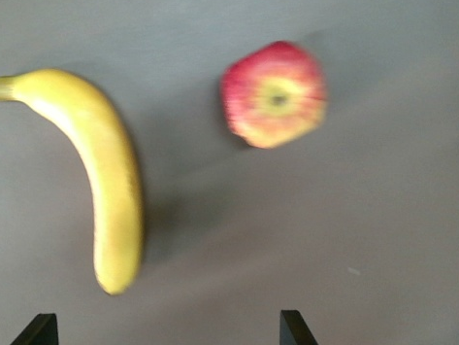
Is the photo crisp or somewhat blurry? Somewhat blurry
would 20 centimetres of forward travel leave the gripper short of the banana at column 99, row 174 no
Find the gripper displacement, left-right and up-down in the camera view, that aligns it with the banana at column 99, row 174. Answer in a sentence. It needs 6.1 centimetres to the left and 5.5 centimetres up.
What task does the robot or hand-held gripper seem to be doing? Probably getting ready to pick up fruit
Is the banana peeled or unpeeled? Unpeeled
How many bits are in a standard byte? Eight
